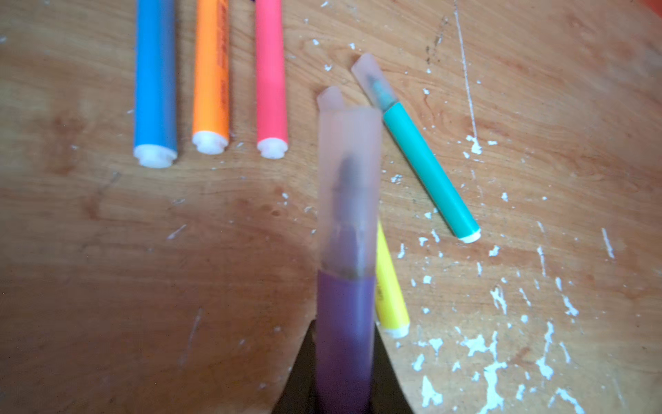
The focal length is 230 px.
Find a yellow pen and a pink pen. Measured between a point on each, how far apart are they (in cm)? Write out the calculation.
Yellow pen: at (390, 286), depth ≈ 12.4 cm
Pink pen: at (271, 71), depth ≈ 12.5 cm
Offset in the image plane ≈ 12.5 cm
Depth offset = 12.5 - 12.4 = 0.1 cm
Distance = √(offset in the image plane² + depth offset²) = √(12.5² + 0.1²) = 12.5 cm
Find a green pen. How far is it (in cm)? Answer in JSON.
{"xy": [428, 168], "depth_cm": 15.0}
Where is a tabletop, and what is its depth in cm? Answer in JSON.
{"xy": [107, 251], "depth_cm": 9.7}
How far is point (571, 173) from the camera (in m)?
0.23
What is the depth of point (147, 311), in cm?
9.8
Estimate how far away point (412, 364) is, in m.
0.13
